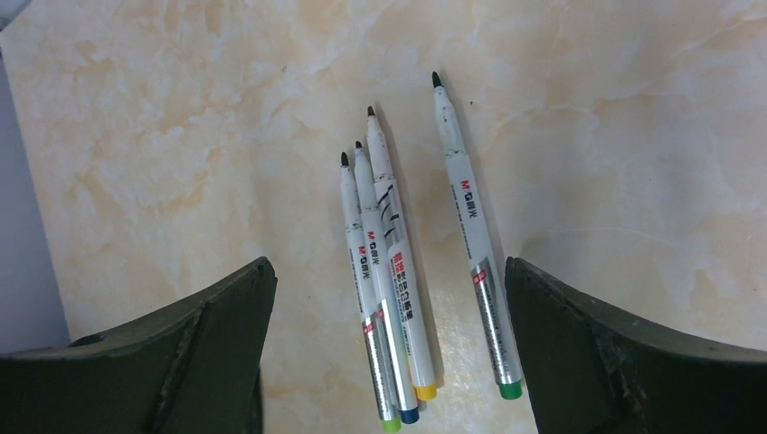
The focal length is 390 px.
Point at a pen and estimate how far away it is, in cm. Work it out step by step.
Position in the image: (486, 278)
Endpoints: (441, 81), (514, 398)
Size in pixels = sqrt((514 - 441)^2 + (398 - 81)^2) = 325 px
Actual size: about 13.2 cm
Depth = focal length * actual size / size in pixels = 390 * 13.2 / 325 = 15.8 cm
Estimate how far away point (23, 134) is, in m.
0.34
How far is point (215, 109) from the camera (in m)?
0.23
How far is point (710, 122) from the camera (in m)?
0.12
